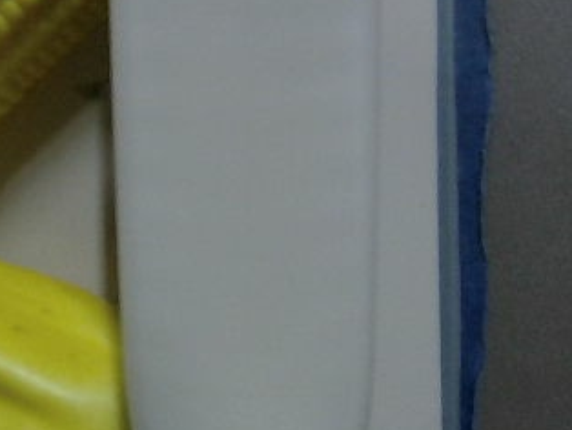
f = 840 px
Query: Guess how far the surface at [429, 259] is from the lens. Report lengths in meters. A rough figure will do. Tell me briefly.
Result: Approximately 0.19 metres.
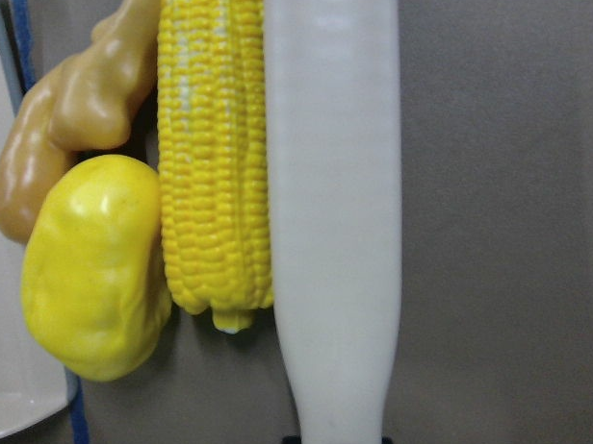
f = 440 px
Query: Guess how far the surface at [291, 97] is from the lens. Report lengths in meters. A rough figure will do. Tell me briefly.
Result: Approximately 0.12 metres.
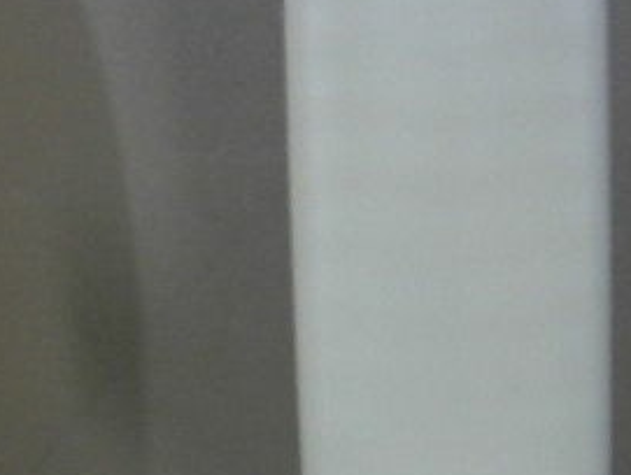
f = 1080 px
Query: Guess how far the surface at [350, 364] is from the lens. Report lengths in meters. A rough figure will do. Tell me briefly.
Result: Approximately 0.12 metres.
